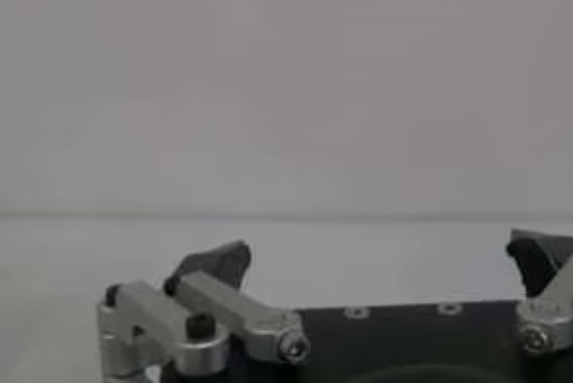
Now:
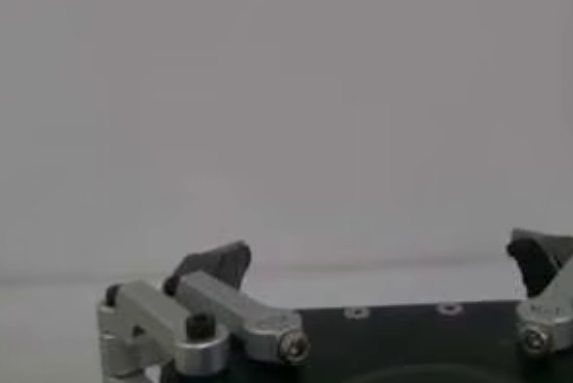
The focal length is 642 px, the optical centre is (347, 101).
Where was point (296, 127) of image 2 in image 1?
[297, 75]
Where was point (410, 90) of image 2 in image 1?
[415, 44]
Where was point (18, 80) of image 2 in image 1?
[19, 12]
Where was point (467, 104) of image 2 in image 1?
[470, 61]
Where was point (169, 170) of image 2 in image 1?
[168, 111]
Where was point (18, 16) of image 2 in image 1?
out of view
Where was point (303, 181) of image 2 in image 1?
[302, 130]
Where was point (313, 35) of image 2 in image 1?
out of view
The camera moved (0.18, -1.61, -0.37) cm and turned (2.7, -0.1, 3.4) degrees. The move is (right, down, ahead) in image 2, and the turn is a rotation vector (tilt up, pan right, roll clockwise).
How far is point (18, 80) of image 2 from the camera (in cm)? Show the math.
In image 1: (19, 12)
Lens distortion: small
Corrected for the turn = (19, 12) rotated by (-2.7, 0.1, -3.4) degrees = (18, 62)
Disparity in y = 62 - 80 = -18 px
Pixels from centre = 62 - 101 = -39 px
Depth = (focal length × move down - pixels from centre × move ahead) / disparity = (642 × (-1.61) - (-39) × (-0.37)) / (-18) = (-1033.62 - 14.43) / (-18) = -1048.05 / (-18) = 58.2 cm
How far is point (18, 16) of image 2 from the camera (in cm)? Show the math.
In image 1: out of view, so can't triangulate
Estimated depth ≈ 55.6 cm
